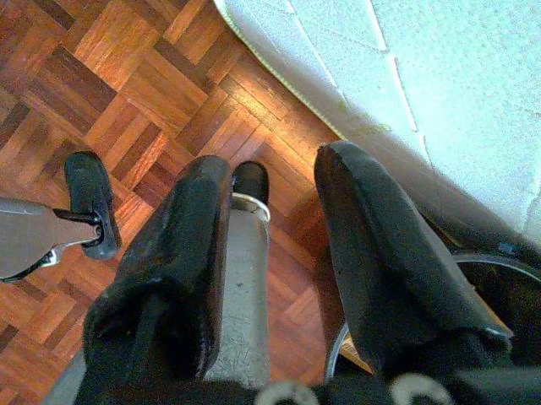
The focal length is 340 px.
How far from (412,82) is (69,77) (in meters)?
0.631

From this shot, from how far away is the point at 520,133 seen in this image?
19.9cm

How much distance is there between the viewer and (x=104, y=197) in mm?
638

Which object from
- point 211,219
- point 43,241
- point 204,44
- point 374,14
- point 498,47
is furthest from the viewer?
point 204,44

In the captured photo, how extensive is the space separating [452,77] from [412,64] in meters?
0.029

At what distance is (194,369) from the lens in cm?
6.7

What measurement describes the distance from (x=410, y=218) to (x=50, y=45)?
0.755 m

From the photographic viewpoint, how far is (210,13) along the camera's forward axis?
60.6cm

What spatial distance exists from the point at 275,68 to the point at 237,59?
76mm

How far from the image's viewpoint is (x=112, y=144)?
2.162 feet

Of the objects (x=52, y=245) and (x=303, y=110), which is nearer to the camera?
(x=52, y=245)

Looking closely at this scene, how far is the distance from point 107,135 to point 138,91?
10.4 centimetres

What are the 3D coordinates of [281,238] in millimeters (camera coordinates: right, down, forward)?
(23, 80, 691)

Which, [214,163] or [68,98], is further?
[68,98]

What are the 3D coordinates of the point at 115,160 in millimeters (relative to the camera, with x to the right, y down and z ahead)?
(-302, -74, 666)

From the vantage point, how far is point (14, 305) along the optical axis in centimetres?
72.3

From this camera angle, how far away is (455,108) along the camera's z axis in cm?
22.5

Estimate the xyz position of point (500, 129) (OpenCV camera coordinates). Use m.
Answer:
(0.141, -0.042, 0.209)

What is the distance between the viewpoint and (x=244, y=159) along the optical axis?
661mm

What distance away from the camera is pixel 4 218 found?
36.5 cm

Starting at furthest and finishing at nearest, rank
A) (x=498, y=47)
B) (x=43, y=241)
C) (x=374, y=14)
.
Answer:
(x=43, y=241) > (x=374, y=14) > (x=498, y=47)

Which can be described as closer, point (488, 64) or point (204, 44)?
point (488, 64)

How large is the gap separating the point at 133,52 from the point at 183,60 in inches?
3.60
